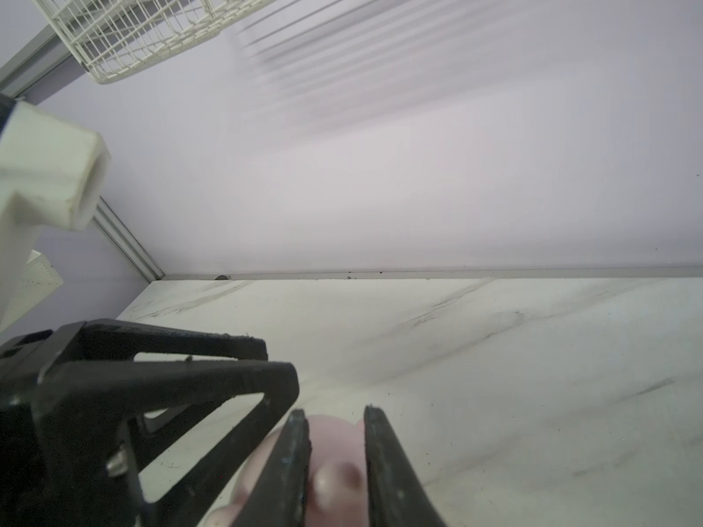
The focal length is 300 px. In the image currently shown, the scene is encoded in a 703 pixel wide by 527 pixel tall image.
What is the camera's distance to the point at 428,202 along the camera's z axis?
0.366 meters

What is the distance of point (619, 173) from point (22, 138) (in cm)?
40.6

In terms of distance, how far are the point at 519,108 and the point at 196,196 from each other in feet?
1.529

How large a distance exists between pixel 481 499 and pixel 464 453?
29 mm

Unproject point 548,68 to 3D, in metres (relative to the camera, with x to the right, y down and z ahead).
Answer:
(0.164, -0.152, 0.254)

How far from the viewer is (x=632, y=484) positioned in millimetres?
212

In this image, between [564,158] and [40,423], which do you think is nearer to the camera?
[40,423]

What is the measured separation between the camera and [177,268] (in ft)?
2.151

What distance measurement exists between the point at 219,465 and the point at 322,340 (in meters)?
0.275

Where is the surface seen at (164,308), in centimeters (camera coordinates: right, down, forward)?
(-35.3, 7.8, 53.8)

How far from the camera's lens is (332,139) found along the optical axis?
349 millimetres

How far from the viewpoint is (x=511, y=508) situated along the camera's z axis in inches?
8.60

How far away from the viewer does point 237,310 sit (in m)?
0.464

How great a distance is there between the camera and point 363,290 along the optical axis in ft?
1.365

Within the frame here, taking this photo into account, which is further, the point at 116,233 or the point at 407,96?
the point at 116,233

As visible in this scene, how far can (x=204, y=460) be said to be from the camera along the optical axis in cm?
10.1

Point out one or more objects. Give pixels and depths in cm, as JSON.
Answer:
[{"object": "cap", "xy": [338, 456], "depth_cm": 9.5}]

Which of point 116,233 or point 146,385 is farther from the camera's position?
point 116,233
